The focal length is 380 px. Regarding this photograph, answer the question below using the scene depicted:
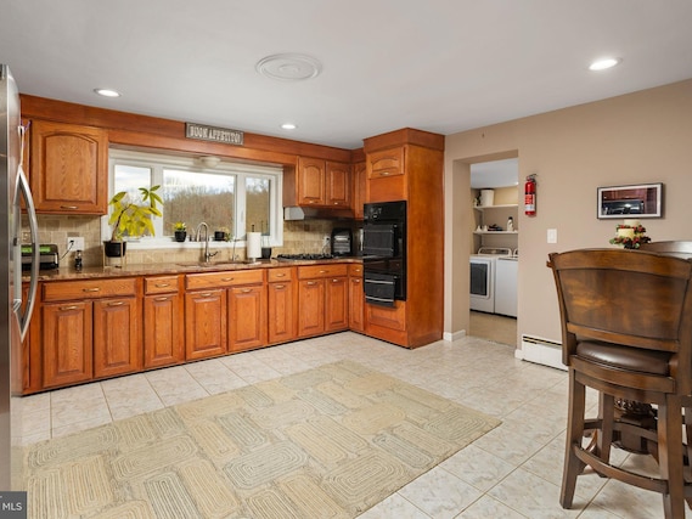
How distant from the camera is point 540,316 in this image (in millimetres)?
3742

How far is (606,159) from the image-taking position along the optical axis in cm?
331

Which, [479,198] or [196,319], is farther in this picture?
[479,198]

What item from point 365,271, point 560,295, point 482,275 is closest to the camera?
point 560,295

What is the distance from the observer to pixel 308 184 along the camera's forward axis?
4.79m

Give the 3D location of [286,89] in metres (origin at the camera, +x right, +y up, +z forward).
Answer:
(-0.47, 1.33, 2.99)

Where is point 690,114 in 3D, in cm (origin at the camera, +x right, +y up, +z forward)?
(251, 106, 290)

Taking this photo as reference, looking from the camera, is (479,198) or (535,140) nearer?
(535,140)

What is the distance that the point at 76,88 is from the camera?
2.88 m

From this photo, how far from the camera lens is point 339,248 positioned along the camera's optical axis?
5414 millimetres

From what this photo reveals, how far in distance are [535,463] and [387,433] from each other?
2.68ft

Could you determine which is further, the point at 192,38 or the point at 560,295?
the point at 192,38

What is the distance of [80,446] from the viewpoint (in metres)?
2.16

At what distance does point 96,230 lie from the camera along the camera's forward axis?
3.65m

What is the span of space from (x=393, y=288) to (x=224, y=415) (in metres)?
2.26

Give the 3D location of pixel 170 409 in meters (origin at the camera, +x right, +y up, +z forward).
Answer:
(-1.24, -1.06, 2.67)

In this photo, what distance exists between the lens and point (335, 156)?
199 inches

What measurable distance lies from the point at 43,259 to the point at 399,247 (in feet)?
10.8

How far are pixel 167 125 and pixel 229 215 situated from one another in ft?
4.11

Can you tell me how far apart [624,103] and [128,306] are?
14.6ft

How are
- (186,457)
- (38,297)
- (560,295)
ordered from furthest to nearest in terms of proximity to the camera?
(38,297), (186,457), (560,295)

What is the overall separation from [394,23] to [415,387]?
255 cm

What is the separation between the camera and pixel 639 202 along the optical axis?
312 cm
